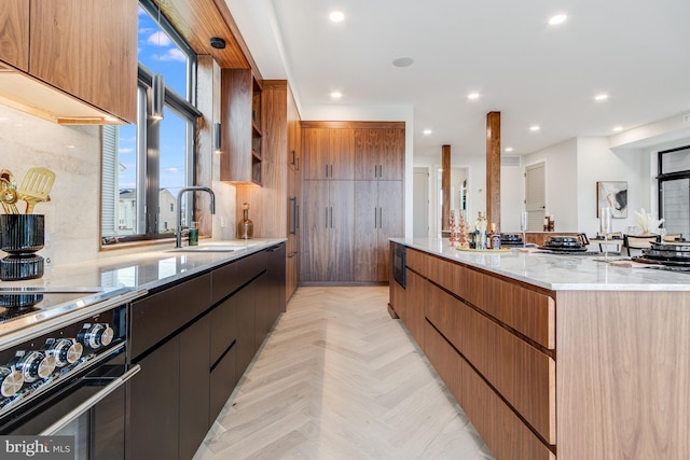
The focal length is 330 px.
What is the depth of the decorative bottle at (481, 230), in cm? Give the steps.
Edges: (480, 211), (480, 249)
Actual size ≈ 26.8 cm
Apparent size = 249 - 211 = 38 px
Distance = focal length × actual size / apparent size = 330 × 26.8 / 38 = 232.7 cm
